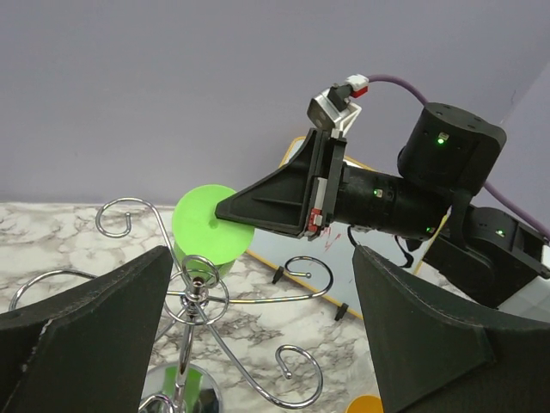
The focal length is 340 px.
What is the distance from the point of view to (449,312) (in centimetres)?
7.6

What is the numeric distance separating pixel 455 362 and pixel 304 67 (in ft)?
2.150

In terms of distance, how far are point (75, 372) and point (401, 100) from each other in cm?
80.1

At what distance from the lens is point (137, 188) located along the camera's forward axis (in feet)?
2.493

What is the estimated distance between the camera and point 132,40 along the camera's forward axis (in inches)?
21.59

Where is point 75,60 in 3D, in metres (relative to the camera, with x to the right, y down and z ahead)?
(-0.335, -0.248, 0.550)

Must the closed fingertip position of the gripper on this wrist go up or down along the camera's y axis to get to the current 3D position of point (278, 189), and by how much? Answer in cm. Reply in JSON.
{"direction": "up", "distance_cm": 3.8}

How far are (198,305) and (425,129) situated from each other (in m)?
0.240

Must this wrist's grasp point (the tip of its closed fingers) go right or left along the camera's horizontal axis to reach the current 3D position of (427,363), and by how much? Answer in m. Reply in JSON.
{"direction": "right", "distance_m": 0.042}

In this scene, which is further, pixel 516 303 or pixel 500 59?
pixel 500 59

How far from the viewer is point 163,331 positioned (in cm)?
55.1

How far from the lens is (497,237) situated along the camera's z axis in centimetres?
27.7

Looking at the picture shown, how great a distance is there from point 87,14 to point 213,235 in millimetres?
446

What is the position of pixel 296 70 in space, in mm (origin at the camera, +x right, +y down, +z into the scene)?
(35, -271, 646)

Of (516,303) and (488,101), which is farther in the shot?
(488,101)

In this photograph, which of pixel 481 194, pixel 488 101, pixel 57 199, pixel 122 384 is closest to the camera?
pixel 122 384

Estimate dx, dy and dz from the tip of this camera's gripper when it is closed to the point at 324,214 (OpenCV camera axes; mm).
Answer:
(47, -15, 141)

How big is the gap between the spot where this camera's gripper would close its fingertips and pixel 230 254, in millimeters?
159

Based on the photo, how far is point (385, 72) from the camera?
0.695 metres

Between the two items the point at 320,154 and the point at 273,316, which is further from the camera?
the point at 273,316

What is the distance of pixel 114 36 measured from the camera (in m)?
0.538

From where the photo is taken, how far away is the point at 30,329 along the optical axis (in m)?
0.065

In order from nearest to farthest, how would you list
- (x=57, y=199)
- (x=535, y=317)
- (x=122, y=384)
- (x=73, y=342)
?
1. (x=73, y=342)
2. (x=122, y=384)
3. (x=535, y=317)
4. (x=57, y=199)

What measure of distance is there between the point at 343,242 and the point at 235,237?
0.427 metres

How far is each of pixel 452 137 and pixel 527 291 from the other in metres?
0.139

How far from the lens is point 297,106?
27.63 inches

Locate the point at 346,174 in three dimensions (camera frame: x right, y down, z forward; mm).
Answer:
(63, -33, 307)
